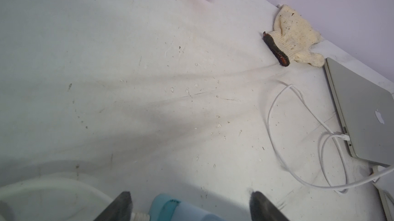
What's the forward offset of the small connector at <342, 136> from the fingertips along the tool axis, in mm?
172 millimetres
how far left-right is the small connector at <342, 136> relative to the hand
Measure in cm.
27.4 centimetres right
